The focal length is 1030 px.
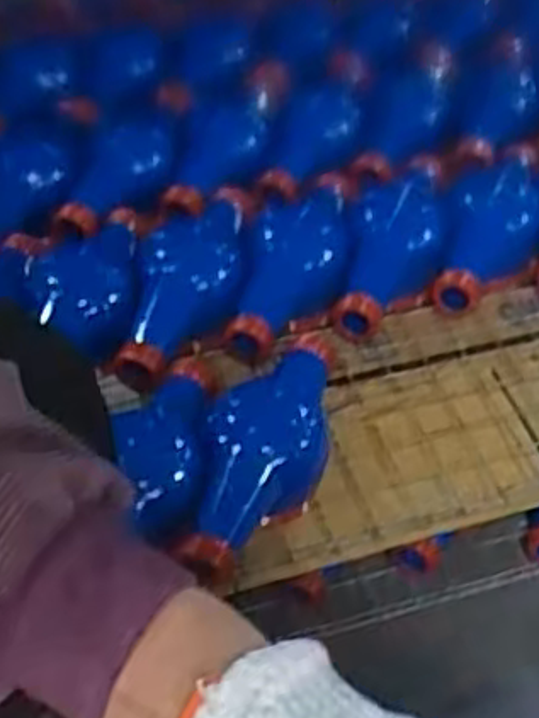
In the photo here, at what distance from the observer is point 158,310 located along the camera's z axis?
0.826 metres

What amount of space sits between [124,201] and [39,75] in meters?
0.190

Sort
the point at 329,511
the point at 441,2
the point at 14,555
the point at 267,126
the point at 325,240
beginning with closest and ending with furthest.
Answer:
the point at 14,555 < the point at 329,511 < the point at 325,240 < the point at 267,126 < the point at 441,2

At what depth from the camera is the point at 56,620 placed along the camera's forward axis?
29.4cm

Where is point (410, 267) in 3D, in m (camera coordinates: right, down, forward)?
(0.120, -0.076, 0.886)

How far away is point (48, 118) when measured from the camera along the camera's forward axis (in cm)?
101.7

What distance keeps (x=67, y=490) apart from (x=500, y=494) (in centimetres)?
54.4

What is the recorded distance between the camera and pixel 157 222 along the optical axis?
34.53 inches

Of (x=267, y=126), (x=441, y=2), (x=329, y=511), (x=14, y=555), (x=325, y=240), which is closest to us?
(x=14, y=555)

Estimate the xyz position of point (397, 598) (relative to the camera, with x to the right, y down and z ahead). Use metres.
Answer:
(0.104, 0.195, 0.826)

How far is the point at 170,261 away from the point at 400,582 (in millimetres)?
318

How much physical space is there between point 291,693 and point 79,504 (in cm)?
8.3

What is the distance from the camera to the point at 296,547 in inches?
29.73

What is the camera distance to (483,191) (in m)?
0.899

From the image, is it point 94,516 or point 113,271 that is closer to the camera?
point 94,516

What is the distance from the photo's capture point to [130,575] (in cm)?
30.0

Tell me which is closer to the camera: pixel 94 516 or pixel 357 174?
pixel 94 516

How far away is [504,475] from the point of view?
794 millimetres

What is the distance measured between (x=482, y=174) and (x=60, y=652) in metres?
0.720

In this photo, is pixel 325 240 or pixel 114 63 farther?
pixel 114 63

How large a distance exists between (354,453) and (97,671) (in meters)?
0.514

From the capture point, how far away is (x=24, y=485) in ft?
0.946

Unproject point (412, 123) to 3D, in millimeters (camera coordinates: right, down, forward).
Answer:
(138, -226, 1022)
